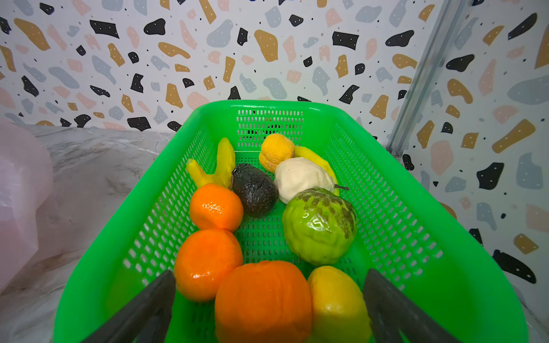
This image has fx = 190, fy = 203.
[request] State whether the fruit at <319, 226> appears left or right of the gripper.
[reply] Right, judging by the image.
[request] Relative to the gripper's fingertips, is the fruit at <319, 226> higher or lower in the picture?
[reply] The fruit at <319, 226> is higher in the picture.
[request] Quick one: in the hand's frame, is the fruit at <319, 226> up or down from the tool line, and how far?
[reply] The gripper should go 4 cm down.
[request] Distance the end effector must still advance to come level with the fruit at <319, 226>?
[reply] Looks like 7 cm.
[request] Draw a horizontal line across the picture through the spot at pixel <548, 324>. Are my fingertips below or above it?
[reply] In the picture, the fingertips are above the spot at pixel <548, 324>.
